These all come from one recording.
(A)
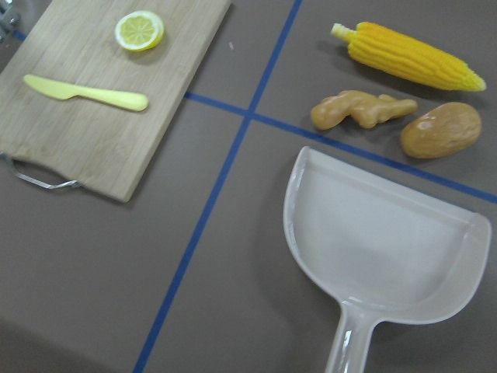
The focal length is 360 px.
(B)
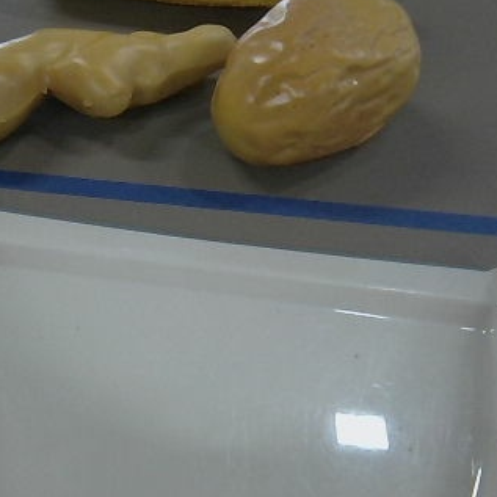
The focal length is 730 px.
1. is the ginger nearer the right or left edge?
Left
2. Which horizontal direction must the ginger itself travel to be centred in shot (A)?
Left
